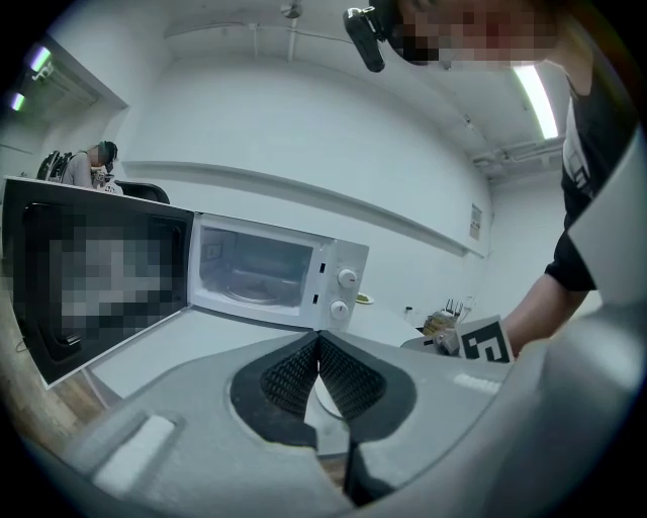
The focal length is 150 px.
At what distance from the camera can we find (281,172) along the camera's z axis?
4.053 feet

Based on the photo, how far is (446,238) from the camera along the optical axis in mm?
1788

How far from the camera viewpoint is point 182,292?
0.961 ft

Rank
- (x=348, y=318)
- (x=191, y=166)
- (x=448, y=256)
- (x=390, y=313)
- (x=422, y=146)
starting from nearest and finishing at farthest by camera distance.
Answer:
(x=348, y=318)
(x=390, y=313)
(x=191, y=166)
(x=422, y=146)
(x=448, y=256)

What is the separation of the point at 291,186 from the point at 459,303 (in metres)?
3.208

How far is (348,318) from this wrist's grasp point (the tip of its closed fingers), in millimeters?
271

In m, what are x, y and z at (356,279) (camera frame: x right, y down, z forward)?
(0.078, 0.052, 0.332)

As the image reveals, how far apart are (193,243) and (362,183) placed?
1474 mm

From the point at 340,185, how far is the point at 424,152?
4.394 feet

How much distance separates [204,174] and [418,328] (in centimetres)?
335.9

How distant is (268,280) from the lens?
1.959ft

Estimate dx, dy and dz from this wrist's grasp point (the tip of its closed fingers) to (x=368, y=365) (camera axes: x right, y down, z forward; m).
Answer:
(0.013, -0.005, -0.052)

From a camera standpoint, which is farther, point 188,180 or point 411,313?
point 411,313

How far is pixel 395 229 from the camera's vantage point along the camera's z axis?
1679 millimetres

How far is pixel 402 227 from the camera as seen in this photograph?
1697 millimetres

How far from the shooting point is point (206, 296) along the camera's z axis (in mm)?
337

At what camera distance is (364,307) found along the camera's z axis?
0.672m

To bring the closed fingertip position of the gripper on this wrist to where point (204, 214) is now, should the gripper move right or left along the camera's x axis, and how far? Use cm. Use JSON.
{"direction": "left", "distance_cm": 28.6}

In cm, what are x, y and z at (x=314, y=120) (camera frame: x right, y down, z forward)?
(-6.0, -133.6, 121.8)

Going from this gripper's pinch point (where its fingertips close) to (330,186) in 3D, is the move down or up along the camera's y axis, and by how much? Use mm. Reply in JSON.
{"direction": "up", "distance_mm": 697}

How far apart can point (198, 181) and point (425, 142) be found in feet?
8.947

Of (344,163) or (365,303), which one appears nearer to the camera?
(365,303)

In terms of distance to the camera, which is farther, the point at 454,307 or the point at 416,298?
the point at 454,307

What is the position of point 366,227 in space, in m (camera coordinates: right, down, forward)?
(0.492, -0.315, 1.602)

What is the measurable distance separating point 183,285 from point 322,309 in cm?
34.8

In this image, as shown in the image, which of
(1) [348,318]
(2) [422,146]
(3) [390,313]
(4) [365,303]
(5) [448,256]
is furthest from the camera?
(5) [448,256]

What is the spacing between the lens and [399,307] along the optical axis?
6.034 ft
